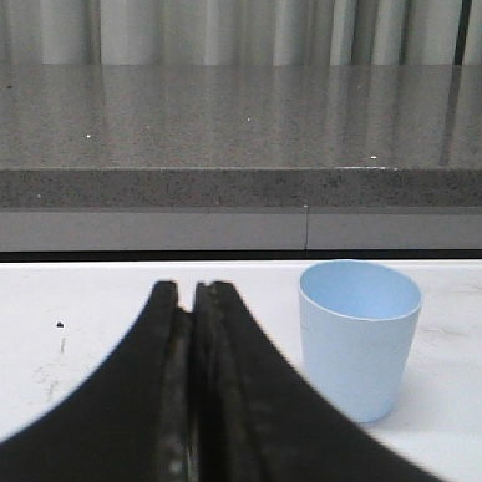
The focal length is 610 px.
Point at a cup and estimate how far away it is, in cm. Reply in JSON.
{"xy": [361, 307], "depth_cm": 42.1}
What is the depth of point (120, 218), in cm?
59.2
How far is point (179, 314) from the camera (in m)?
0.11
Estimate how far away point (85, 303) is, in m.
0.53
